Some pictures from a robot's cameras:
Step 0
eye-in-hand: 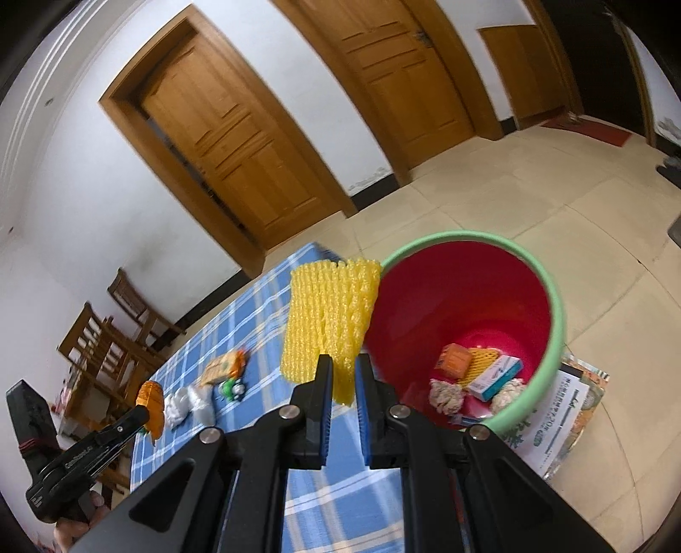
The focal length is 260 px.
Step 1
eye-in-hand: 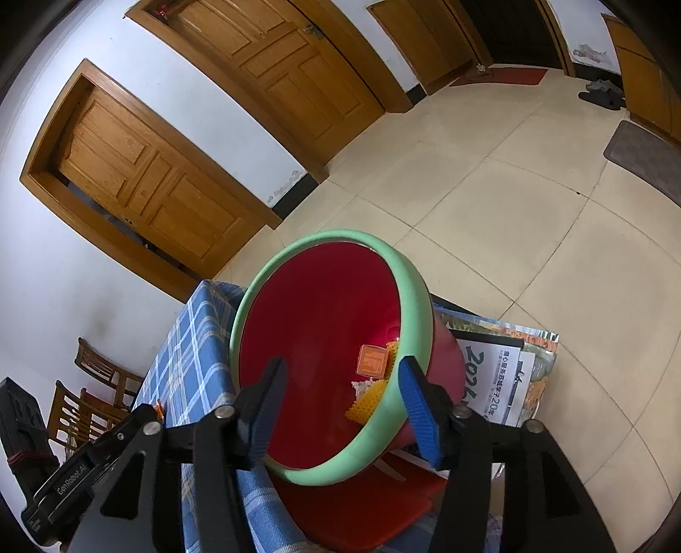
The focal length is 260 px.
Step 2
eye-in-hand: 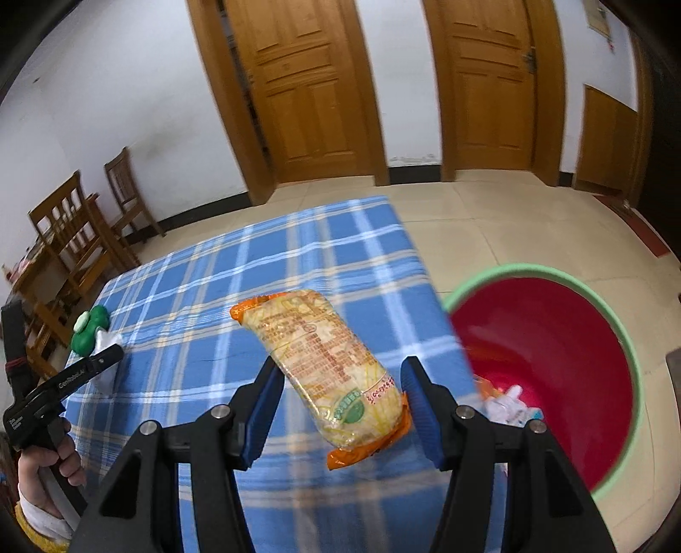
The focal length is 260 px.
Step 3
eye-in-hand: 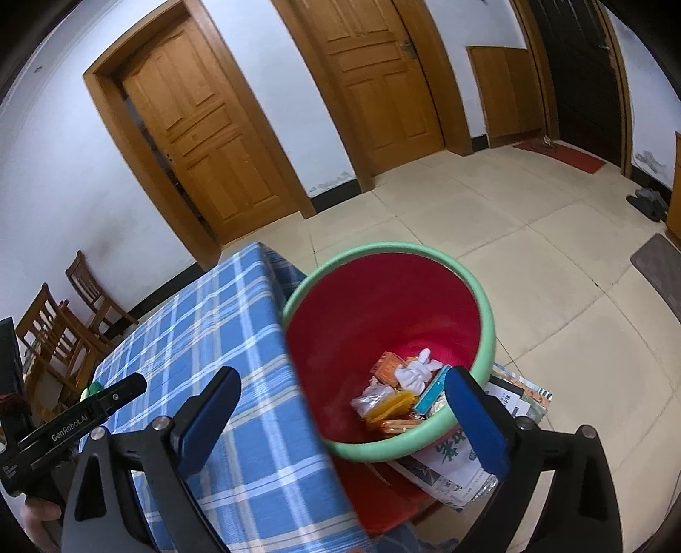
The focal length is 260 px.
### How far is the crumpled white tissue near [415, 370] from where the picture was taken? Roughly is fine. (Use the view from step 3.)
Somewhere near 0.4 m.

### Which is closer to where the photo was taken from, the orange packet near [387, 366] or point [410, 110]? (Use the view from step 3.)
the orange packet near [387, 366]

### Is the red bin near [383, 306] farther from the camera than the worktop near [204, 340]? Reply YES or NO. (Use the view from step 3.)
YES

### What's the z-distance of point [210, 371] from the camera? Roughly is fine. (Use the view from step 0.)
0.3 m, roughly.

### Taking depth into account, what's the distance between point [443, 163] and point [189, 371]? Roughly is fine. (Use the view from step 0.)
Looks like 1.9 m.

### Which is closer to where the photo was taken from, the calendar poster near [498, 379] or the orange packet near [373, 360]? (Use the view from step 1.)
The calendar poster sits closer.

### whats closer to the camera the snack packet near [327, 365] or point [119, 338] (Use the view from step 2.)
The snack packet near [327, 365], I think.

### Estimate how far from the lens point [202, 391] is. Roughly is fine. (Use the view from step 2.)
It's 0.2 m away.

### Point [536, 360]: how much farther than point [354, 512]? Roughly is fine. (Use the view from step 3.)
The gap is 0.5 m.

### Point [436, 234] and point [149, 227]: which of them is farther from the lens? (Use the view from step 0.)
Point [149, 227] is further away.

